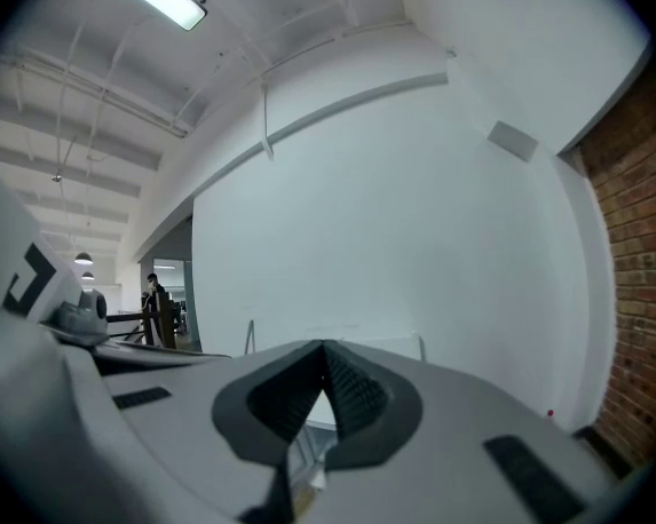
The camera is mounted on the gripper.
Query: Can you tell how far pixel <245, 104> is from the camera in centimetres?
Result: about 112 cm
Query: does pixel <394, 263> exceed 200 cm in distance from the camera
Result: no
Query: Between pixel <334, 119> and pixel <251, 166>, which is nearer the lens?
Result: pixel <334, 119>
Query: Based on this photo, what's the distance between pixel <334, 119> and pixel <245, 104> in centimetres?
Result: about 101 cm
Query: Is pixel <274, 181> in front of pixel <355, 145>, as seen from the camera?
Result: no
